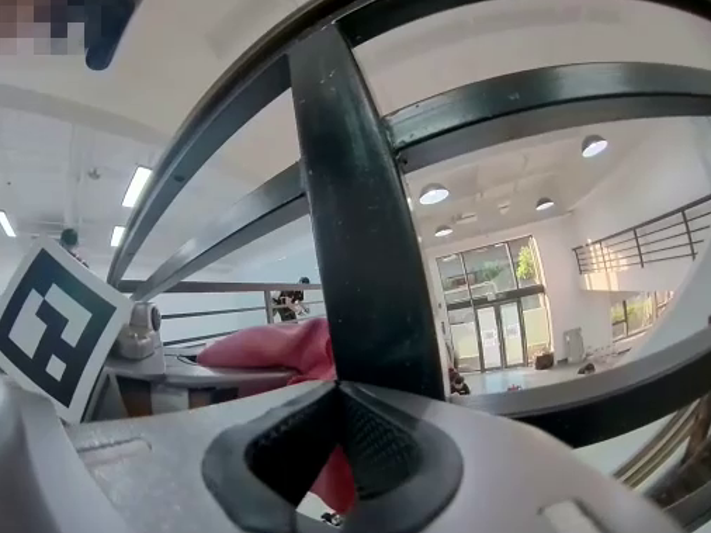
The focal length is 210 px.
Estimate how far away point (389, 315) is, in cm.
9.8
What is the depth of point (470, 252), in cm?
631.1
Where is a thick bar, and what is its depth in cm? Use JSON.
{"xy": [367, 245], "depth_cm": 10.3}
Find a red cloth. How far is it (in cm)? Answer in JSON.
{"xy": [301, 348], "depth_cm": 15.9}
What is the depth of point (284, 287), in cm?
204.7
